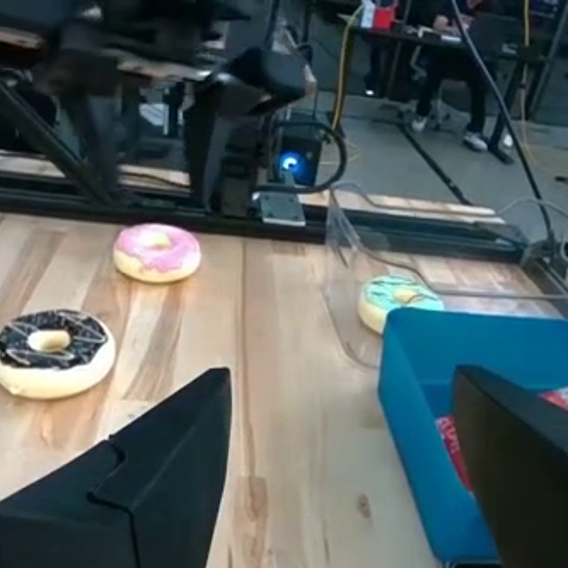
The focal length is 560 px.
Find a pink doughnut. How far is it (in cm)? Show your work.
Pixel: (156, 255)
Endpoints: (115, 253), (200, 253)
Size in the image = 200 - 115 = 85 px
Physical size ≈ 8.0 cm
Depth = focal length * physical size / size in the image = 560 * 8.0 / 85 = 52.7 cm
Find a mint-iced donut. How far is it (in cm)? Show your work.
Pixel: (391, 292)
Endpoints: (358, 312), (425, 287)
Size in the image = sqrt((425 - 358)^2 + (312 - 287)^2) = 72 px
Physical size ≈ 6.7 cm
Depth = focal length * physical size / size in the image = 560 * 6.7 / 72 = 52.1 cm
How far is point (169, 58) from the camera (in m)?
0.31
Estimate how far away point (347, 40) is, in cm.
417.6
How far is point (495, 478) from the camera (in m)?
0.09
